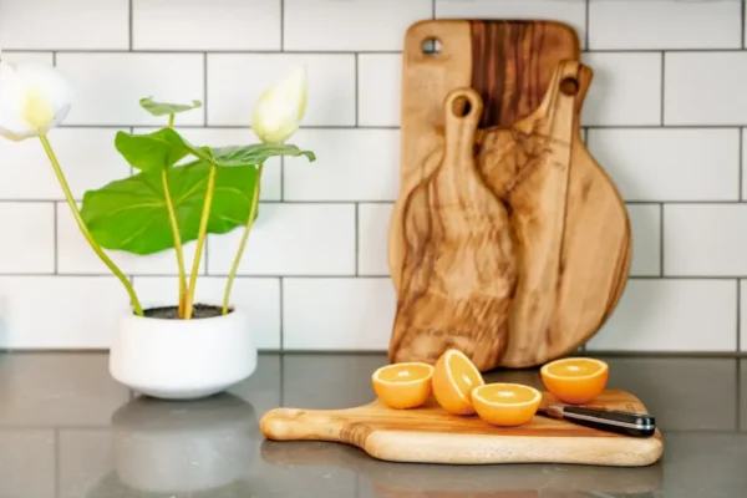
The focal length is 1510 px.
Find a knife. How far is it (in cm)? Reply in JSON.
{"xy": [603, 418], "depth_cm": 142.4}
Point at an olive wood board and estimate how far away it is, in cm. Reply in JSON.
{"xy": [466, 435], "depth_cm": 140.5}
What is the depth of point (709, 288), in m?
1.800
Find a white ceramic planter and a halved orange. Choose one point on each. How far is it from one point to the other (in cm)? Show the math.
White ceramic planter: pixel (182, 355), depth ≈ 155.4 cm
Halved orange: pixel (575, 379), depth ≈ 151.7 cm
Difference across the image ≈ 40.1 cm
Depth difference = 155.4 - 151.7 = 3.7 cm
Distance = √(difference across the image² + depth difference²) = √(40.1² + 3.7²) = 40.3 cm
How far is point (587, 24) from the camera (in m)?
1.773
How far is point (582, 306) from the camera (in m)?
1.727
